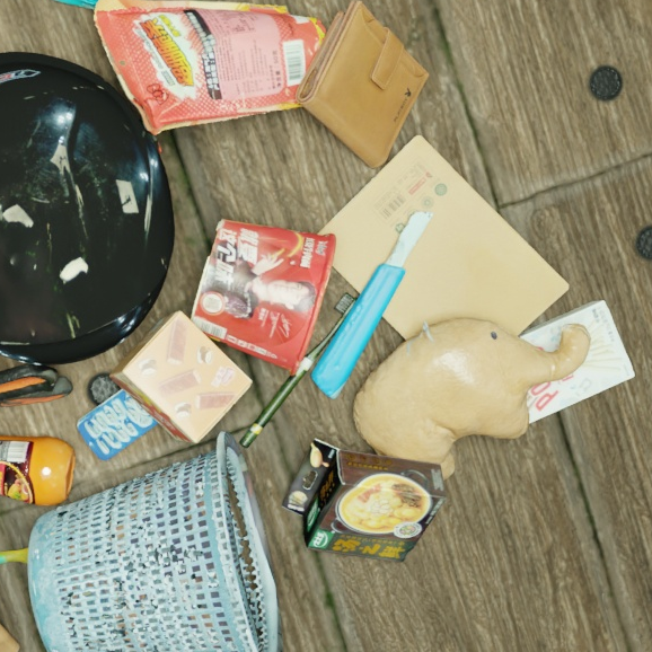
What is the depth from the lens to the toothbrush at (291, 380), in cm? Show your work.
Edge pixels: (354, 294), (243, 447)
True size across the view ≈ 18.7 cm
Apparent size = √((354 − 243)² + (447 − 294)²) = 189 px
Focal length ≈ 1040 px
Depth = focal length × true size ÷ apparent size = 1040 × 18.7 ÷ 189 = 102.9 cm
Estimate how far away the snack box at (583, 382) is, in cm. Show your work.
Edge pixels: (527, 406), (631, 360)
True size across the view ≈ 11.3 cm
Apparent size = √((631 − 527)² + (406 − 360)²) = 114 px
Depth = focal length × true size ÷ apparent size = 1040 × 11.3 ÷ 114 = 103.1 cm
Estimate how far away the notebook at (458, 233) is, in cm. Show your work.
Edge pixels: (367, 182), (519, 334)
True size across the view ≈ 20.9 cm
Apparent size = √((519 − 367)² + (334 − 182)²) = 215 px
Depth = focal length × true size ÷ apparent size = 1040 × 20.9 ÷ 215 = 101.1 cm
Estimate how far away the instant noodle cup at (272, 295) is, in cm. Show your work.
Edge pixels: (280, 227), (244, 352)
True size across the view ≈ 12.1 cm
Apparent size = √((280 − 244)² + (352 − 227)²) = 130 px
Depth = focal length × true size ÷ apparent size = 1040 × 12.1 ÷ 130 = 96.8 cm
